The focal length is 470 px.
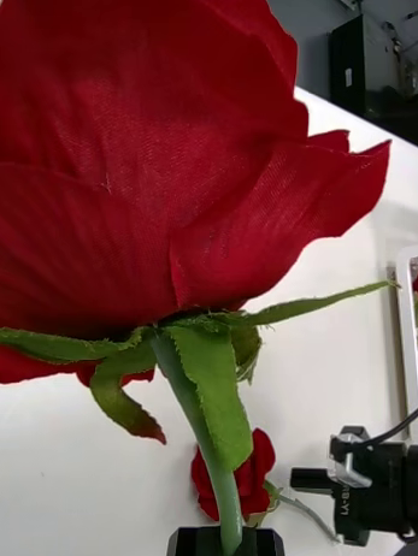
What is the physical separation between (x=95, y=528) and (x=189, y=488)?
0.343 feet

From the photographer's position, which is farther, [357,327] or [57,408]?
[357,327]

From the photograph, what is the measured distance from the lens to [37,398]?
36.5 cm

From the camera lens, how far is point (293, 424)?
0.58m

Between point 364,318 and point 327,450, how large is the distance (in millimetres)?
222

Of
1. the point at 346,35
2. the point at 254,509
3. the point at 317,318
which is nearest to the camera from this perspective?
the point at 254,509

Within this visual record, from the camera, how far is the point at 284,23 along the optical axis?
2.05 metres

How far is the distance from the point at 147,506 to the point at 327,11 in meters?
2.49

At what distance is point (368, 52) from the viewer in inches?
85.14

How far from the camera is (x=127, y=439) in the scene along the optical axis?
0.41 metres

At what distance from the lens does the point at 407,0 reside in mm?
3008

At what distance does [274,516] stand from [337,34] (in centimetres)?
229.3

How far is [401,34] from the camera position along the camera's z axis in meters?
2.88

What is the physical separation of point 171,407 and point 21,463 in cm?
14.8

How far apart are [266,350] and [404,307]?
338 mm

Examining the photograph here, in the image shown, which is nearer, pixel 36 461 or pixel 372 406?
pixel 36 461

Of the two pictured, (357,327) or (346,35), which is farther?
(346,35)

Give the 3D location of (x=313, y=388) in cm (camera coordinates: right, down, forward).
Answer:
(14.0, 14.7, 61.7)

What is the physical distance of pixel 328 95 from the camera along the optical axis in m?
2.22

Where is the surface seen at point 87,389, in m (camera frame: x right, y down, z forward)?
(-0.101, 0.093, 0.394)

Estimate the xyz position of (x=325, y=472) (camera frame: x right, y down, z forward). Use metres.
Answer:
(0.130, 0.216, 0.507)

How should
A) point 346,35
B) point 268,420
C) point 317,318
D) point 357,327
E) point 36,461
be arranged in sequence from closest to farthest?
point 36,461 < point 268,420 < point 317,318 < point 357,327 < point 346,35

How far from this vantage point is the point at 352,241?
0.73 metres
